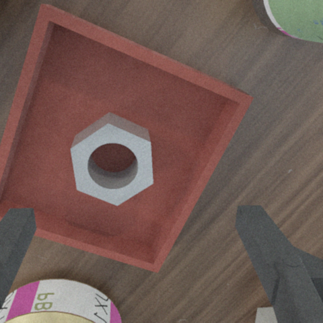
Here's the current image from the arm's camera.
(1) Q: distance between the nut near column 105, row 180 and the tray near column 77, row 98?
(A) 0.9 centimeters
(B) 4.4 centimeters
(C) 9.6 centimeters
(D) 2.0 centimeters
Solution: B
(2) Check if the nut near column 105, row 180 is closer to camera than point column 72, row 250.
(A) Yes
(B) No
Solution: A
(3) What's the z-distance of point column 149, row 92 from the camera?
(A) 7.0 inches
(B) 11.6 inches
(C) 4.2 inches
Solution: A
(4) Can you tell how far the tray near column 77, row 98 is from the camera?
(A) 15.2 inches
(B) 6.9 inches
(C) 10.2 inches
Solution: B
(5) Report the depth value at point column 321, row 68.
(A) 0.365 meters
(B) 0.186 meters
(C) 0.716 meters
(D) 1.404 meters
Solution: B
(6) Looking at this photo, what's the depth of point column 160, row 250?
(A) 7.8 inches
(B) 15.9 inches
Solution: A
